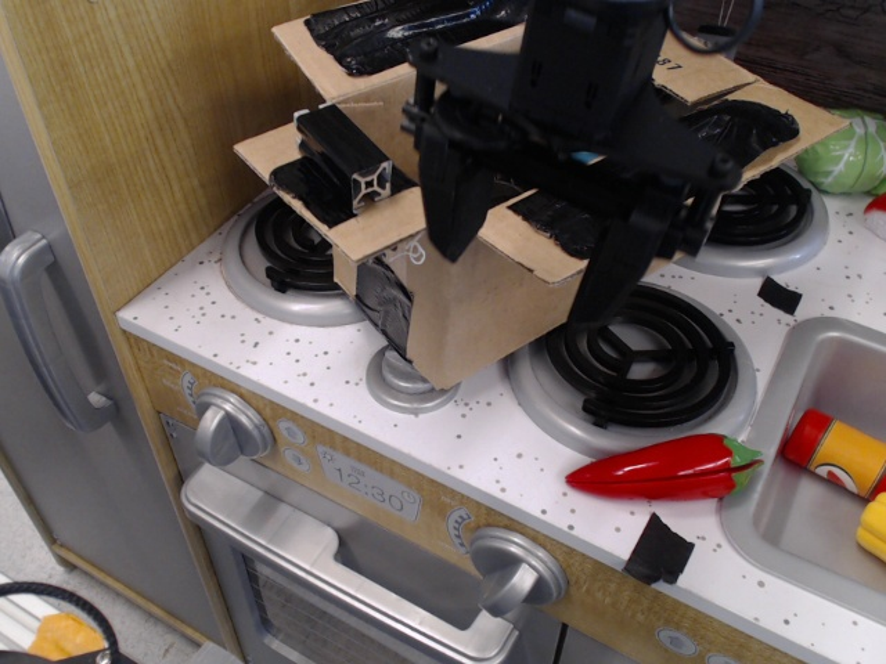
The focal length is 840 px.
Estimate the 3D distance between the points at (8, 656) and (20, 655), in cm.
0.3
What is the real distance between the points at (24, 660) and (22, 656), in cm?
0.2
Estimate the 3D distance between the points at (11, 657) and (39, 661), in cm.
0.9
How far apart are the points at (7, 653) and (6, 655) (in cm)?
0.1
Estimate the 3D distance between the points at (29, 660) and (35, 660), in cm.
0.2
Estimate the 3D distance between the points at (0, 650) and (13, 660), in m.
0.006
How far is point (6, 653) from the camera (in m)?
0.263
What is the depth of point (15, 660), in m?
0.262
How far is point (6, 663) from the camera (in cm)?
26.1
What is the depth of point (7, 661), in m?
0.261
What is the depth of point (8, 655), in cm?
26.3
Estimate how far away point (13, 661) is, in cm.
26.1
